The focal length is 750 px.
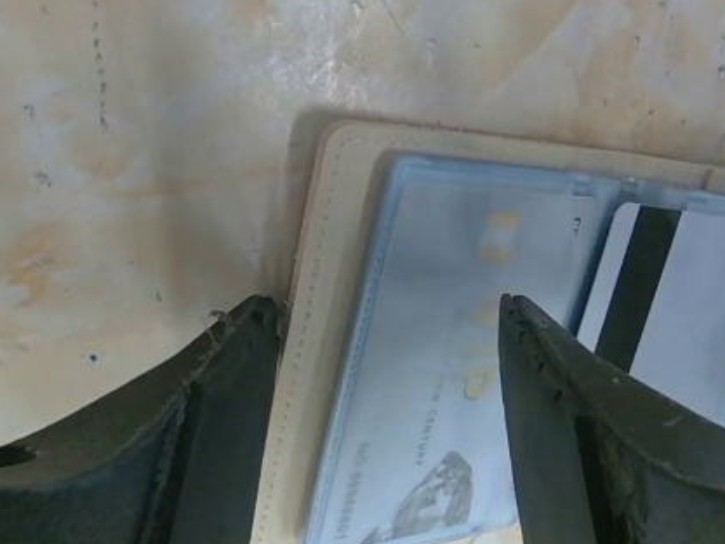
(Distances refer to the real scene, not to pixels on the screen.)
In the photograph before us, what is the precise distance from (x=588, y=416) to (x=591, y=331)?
95mm

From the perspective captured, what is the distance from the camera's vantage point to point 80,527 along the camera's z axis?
58 mm

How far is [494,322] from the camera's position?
0.168 metres

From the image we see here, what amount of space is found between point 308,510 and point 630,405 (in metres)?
0.098

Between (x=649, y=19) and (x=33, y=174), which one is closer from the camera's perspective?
(x=33, y=174)

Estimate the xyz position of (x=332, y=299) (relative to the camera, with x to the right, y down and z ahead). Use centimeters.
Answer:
(-0.6, 0.5, 15.5)

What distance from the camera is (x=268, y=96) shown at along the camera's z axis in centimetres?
13.8

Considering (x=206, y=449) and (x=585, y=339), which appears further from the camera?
(x=585, y=339)

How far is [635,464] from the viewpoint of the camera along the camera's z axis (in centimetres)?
7.1

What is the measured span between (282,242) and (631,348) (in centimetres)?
9.3

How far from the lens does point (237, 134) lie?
0.139 meters

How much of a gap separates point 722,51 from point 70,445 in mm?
166

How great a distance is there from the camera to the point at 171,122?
13.3 cm

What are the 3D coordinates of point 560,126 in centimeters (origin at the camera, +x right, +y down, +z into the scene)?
(4.4, -3.3, 16.5)

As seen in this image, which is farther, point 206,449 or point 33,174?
point 33,174

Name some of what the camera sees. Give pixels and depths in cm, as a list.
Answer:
- light blue card (442, 259): 15.6 cm

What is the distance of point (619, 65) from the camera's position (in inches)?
6.47

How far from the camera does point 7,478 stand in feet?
0.208
